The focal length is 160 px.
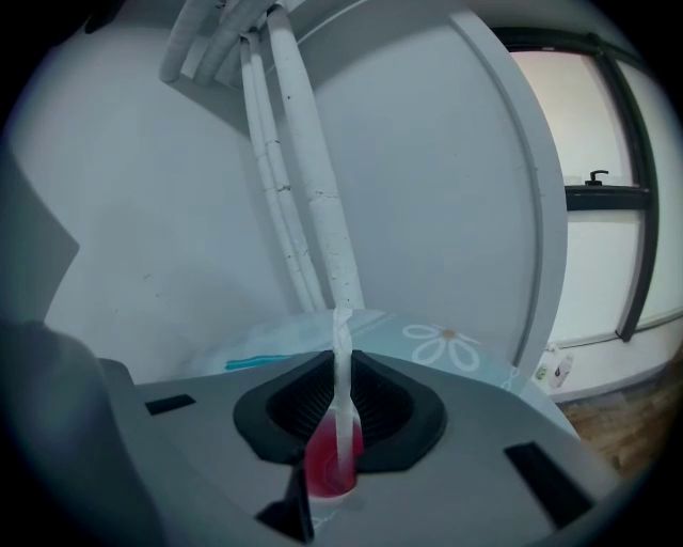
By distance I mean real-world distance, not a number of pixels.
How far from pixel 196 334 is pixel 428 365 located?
2.426 ft

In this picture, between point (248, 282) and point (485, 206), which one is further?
point (248, 282)

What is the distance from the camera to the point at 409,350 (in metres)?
0.235

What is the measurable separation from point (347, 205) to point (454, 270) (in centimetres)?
41.3

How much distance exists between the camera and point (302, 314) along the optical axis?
47.8 cm

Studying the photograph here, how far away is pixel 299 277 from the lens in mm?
520

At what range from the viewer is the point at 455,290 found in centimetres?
46.1

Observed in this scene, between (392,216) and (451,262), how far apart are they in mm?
236

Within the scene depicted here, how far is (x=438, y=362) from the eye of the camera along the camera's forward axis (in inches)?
7.66

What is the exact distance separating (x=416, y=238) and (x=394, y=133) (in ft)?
1.106

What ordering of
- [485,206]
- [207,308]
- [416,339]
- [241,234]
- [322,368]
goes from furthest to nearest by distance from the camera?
[241,234] > [207,308] > [485,206] > [416,339] > [322,368]

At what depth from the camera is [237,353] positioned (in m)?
0.341

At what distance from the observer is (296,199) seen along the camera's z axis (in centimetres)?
43.7

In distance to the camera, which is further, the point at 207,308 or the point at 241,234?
the point at 241,234

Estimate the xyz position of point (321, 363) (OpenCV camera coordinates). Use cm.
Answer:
(-1.2, 5.5, 8.8)

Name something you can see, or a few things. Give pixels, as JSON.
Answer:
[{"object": "straw", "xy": [339, 319]}]

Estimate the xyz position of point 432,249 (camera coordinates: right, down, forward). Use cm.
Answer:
(27.9, -7.0, 45.8)

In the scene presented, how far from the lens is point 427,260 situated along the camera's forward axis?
477 mm
